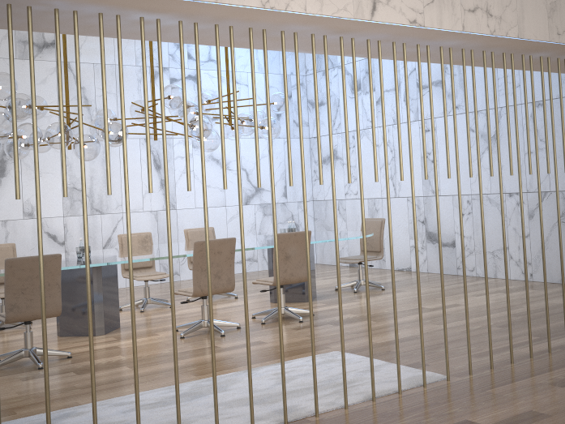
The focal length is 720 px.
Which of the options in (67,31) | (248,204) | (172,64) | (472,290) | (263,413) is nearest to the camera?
(67,31)

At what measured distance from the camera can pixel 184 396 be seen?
17.0ft

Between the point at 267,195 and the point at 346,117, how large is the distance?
8.93 m

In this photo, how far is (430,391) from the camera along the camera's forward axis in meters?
5.05

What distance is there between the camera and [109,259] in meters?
7.50

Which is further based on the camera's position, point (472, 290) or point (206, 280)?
point (472, 290)

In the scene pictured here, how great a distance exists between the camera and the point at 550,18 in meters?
5.64

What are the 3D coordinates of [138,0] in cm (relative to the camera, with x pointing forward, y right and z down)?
(379, -77, -113)

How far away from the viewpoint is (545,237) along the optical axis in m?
9.99

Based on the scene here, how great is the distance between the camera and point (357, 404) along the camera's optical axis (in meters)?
4.85

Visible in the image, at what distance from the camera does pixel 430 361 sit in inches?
232

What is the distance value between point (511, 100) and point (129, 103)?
20.2ft

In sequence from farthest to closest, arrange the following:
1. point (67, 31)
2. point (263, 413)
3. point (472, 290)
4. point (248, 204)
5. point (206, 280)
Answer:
point (248, 204) → point (472, 290) → point (206, 280) → point (263, 413) → point (67, 31)

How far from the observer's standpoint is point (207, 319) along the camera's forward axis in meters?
7.68

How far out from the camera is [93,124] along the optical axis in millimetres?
8271

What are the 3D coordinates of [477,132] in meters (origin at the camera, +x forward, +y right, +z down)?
(5.53, 1.50, -0.61)

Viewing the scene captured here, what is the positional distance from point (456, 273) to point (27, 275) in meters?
7.05

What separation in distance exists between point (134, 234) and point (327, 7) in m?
6.20

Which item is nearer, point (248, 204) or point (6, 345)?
point (6, 345)

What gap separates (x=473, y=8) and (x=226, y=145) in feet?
27.6

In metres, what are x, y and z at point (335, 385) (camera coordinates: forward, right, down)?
(5.26, 0.38, 1.25)

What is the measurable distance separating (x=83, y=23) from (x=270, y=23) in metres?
1.14

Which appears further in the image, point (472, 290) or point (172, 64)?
point (172, 64)
